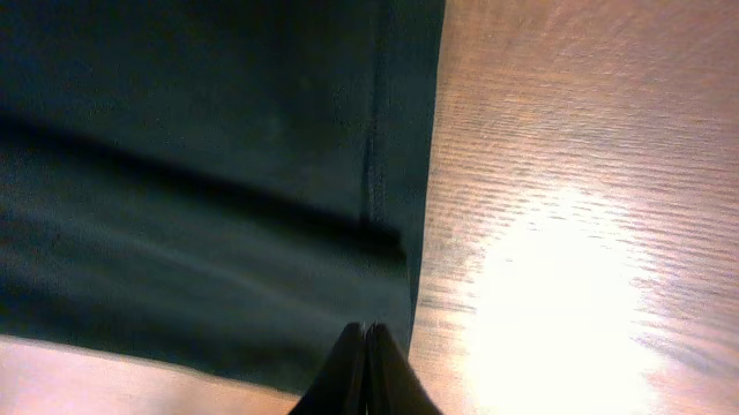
> What's the depth of the spot at (554, 205) in this frame, in centimetres?
12 centimetres
> Could you estimate how far the spot at (169, 82) is from the camera, in centimetres?
12 centimetres
> Not the pixel distance, the real one: how far is the spot at (53, 379) from the spot at (169, 82), in centimetres?
22 centimetres
